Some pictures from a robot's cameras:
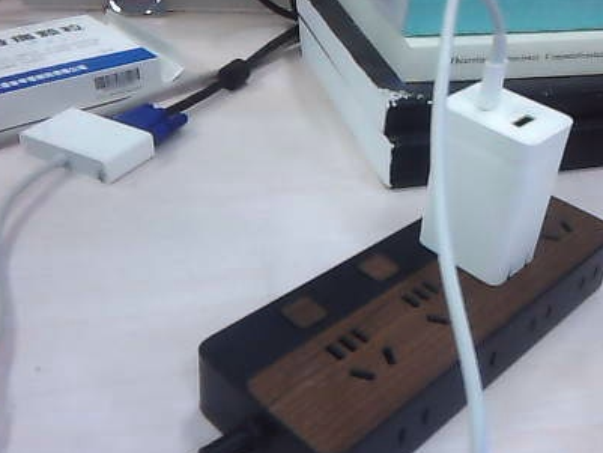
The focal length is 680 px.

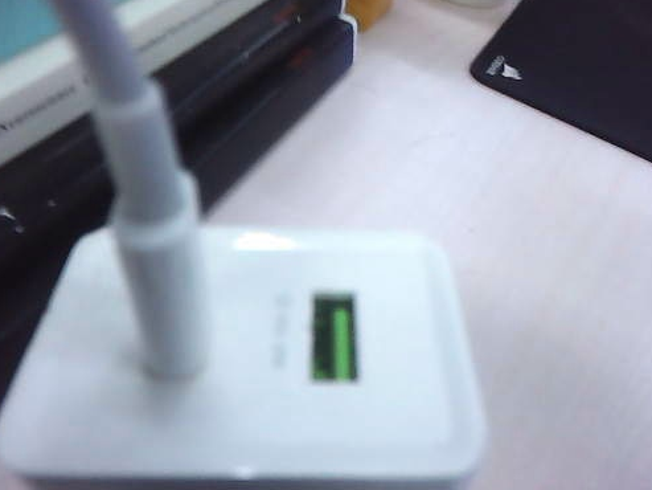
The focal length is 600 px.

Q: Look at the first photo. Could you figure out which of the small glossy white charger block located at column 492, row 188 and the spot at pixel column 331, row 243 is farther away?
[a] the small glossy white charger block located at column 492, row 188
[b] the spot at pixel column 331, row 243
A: b
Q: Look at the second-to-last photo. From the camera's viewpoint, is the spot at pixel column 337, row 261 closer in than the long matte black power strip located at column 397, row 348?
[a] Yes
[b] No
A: b
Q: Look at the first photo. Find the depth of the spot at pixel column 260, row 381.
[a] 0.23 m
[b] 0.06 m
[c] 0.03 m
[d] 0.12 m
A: a
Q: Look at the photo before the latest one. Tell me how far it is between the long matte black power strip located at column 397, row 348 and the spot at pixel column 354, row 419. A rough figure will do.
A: 0.04 m
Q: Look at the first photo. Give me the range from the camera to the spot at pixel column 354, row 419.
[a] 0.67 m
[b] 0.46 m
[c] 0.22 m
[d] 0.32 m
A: c
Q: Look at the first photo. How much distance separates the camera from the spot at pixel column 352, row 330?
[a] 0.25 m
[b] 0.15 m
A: a
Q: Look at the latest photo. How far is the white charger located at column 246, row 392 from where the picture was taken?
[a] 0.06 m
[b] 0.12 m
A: a
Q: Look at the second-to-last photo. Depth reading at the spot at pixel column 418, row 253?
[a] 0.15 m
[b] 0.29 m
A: b
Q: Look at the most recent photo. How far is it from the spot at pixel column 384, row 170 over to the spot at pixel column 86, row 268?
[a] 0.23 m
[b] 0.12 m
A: a
